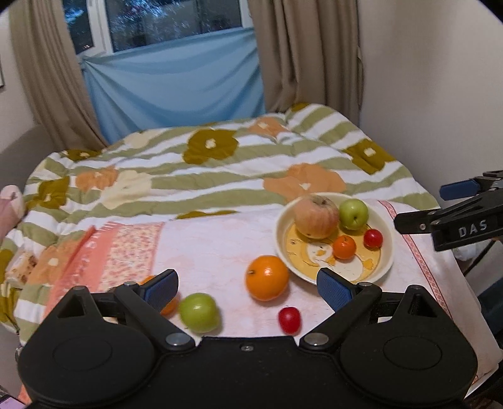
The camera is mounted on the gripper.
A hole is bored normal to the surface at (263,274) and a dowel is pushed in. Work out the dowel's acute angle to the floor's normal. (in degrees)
23°
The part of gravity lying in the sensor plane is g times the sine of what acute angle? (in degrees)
50°
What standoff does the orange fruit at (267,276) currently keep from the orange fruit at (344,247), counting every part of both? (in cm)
8.8 centimetres
